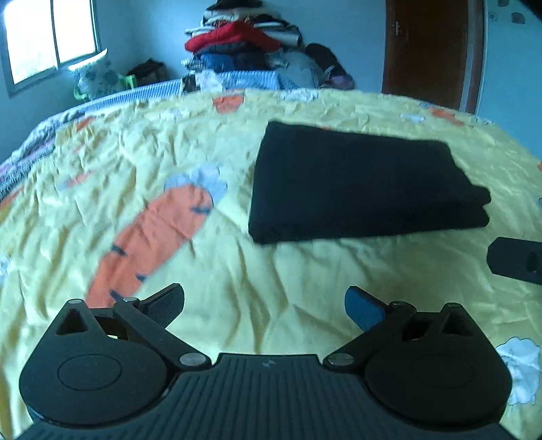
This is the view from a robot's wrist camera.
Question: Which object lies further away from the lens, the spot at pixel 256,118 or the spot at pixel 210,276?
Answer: The spot at pixel 256,118.

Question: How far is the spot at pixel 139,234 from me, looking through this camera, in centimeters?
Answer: About 24.2 cm.

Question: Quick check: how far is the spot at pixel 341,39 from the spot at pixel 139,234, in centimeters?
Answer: About 243.9 cm.

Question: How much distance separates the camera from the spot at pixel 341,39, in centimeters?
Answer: About 176.8 cm.

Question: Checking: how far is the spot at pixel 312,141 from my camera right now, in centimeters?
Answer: About 30.9 cm.

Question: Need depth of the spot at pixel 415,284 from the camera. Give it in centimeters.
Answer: About 17.7 cm.

